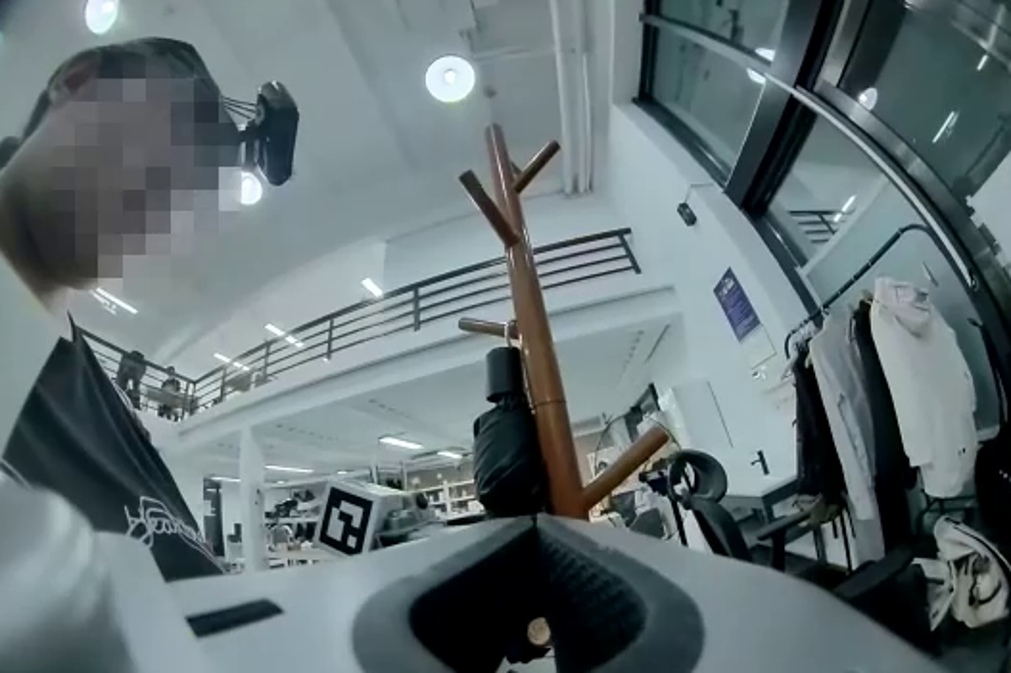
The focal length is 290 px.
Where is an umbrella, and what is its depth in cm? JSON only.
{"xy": [501, 449], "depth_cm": 23.0}
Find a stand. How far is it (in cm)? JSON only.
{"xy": [528, 351], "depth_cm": 27.0}
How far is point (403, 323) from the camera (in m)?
3.126
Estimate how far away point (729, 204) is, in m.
1.665
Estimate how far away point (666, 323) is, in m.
2.698
